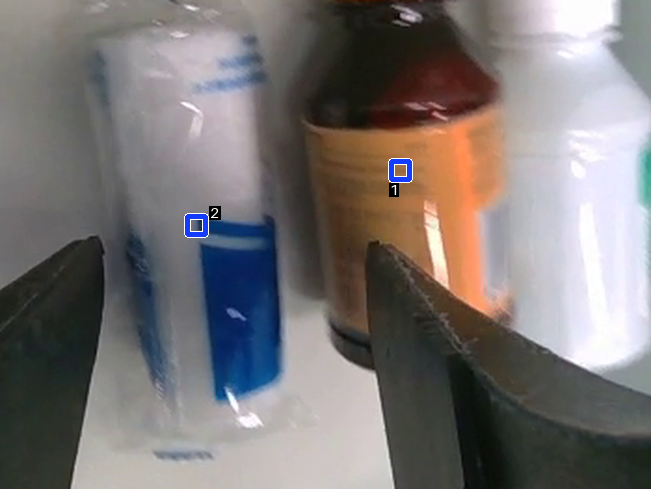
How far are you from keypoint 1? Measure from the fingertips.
About 0.04m.
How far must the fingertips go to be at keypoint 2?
About 0.01m.
